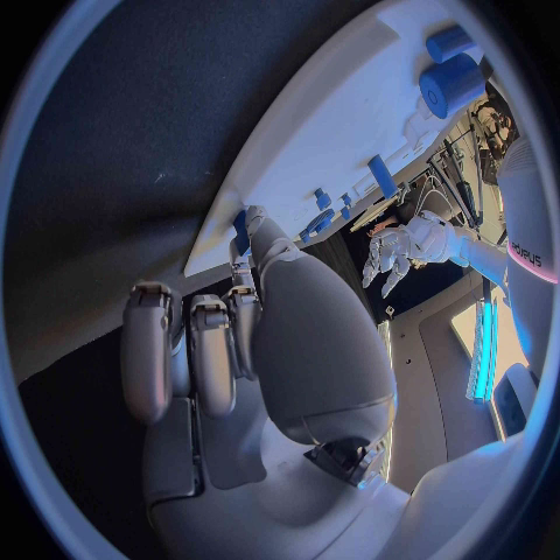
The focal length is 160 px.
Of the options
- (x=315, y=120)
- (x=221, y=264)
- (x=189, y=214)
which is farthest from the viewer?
(x=221, y=264)

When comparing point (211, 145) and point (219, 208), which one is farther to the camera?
point (219, 208)

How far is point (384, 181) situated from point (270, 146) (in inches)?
4.70

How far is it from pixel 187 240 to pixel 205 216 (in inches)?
1.09

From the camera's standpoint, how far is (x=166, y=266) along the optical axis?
0.131 meters

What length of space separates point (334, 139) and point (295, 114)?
0.034m

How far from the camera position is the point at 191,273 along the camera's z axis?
0.177 m

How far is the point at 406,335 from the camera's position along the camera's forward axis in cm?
199.0

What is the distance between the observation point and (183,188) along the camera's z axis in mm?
75

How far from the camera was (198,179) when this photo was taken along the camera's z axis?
0.077 meters

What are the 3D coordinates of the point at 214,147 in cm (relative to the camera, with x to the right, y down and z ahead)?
(-3.1, -5.3, 6.5)

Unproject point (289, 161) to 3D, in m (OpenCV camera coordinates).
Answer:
(0.008, -0.053, 0.079)

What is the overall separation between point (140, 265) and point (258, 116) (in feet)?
0.402

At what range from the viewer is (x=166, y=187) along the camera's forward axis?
0.066 m

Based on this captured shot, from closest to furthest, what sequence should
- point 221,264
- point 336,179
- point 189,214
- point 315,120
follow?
1. point 315,120
2. point 189,214
3. point 336,179
4. point 221,264

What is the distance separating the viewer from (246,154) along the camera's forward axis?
0.072m

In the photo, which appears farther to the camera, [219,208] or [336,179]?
[336,179]

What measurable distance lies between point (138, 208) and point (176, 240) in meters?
0.050

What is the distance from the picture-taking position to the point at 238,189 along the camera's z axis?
3.44 inches

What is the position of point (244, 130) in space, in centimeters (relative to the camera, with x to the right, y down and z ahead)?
(-1.6, -6.1, 6.5)

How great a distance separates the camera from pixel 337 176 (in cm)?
13.4

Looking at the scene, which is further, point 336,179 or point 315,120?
point 336,179
